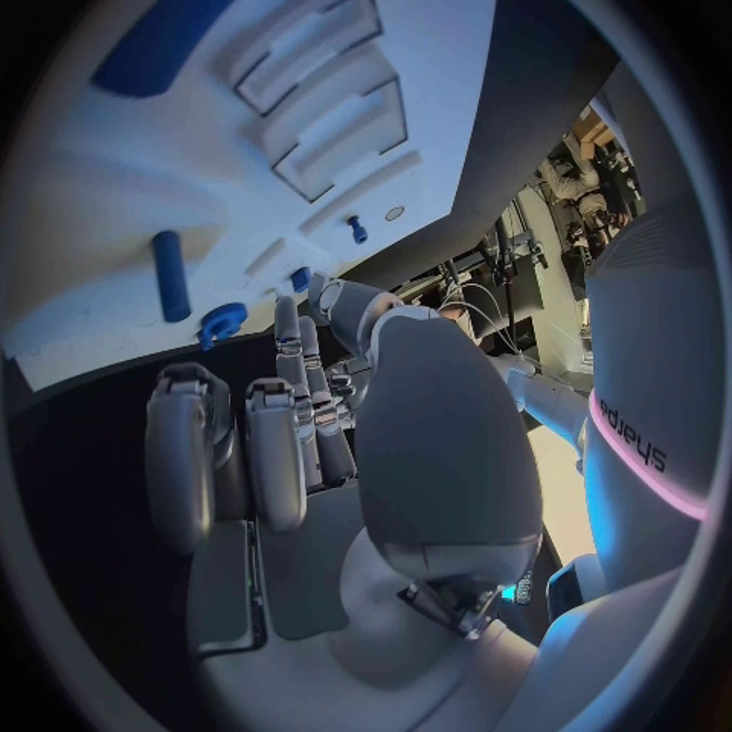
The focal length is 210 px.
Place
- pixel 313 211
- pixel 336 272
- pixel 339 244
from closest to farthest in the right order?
pixel 313 211, pixel 339 244, pixel 336 272

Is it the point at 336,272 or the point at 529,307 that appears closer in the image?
the point at 336,272

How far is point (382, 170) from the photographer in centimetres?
12.8

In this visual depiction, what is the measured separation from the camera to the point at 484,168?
0.564 ft

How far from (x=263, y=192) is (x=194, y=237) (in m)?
0.051

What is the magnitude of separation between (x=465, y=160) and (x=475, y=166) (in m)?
0.028

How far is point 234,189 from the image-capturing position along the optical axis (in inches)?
3.45

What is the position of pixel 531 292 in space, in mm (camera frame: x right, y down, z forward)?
(1256, -433, 1167)

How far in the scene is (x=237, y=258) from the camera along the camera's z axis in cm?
14.7

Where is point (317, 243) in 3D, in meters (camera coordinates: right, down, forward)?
(-0.041, -0.096, 0.186)

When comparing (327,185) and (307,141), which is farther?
(327,185)

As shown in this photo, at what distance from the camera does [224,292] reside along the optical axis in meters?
0.182

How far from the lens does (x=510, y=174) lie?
0.634 ft

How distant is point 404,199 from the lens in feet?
0.559

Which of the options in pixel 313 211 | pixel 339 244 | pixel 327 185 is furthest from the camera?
pixel 339 244

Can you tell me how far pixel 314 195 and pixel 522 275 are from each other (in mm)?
1694

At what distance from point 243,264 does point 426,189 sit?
0.187m

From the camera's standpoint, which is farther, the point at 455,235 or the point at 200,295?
the point at 455,235

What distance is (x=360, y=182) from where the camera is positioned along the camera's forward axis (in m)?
0.135

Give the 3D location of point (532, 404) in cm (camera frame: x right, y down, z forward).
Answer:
(42.3, 7.7, 39.7)

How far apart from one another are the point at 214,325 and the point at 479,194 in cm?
38.8

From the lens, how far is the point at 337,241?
0.201 m

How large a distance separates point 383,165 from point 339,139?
0.064 m
